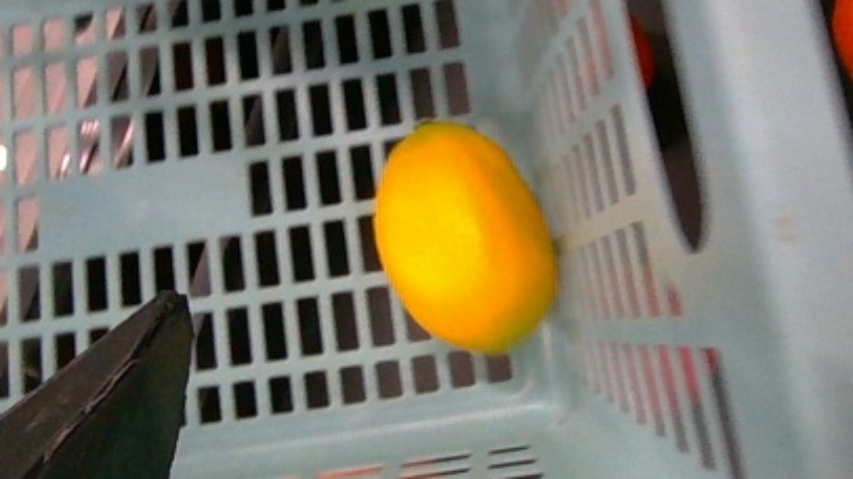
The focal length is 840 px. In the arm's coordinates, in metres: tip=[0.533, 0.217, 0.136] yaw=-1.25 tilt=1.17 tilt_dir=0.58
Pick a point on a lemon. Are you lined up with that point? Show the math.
Lemon: pixel (463, 234)
Going straight down, the gripper lands at: (720, 461)
Error right in the image ≈ -0.086 m
Error up in the image ≈ 0.091 m
Image right, in the arm's axes = (cos(yaw), sin(yaw)) = (cos(-1.25), sin(-1.25)) = (0.315, -0.949)
Image up, in the arm's axes = (-sin(yaw), cos(yaw)) = (0.949, 0.315)
Move = error right · image right + error up · image up = -0.086 · (0.315, -0.949) + 0.091 · (0.949, 0.315) = (0.059, 0.110) m
New position = tip + move = (0.533, 0.217) + (0.059, 0.110) = (0.592, 0.327) m
Length of the move = √(0.059² + 0.110²) = 0.125 m
Lined up (within 0.02 m)? 0.125 ≥ 0.02, so no
